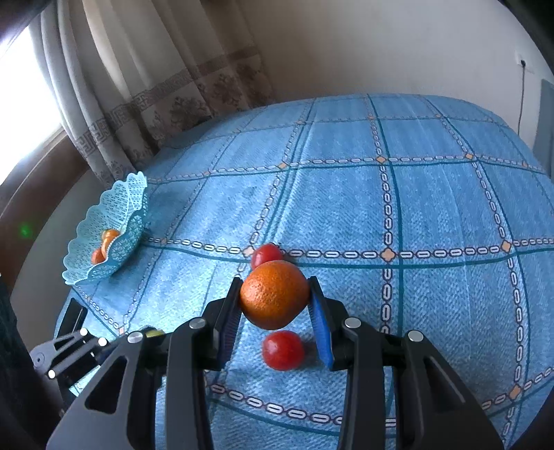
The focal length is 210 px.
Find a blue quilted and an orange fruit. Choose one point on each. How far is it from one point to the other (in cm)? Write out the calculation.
Blue quilted: at (418, 210), depth ≈ 16.7 cm
Orange fruit: at (276, 289), depth ≈ 9.7 cm
Offset across the image ≈ 14.2 cm
Depth offset = 16.7 − 9.7 = 7.0 cm
Distance = √(offset across the image² + depth offset²) = √(14.2² + 7.0²) = 15.8 cm
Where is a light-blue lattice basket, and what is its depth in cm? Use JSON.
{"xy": [122, 208], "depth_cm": 32.2}
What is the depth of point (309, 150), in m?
0.274
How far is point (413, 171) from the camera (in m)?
0.195
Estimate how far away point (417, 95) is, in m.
0.321
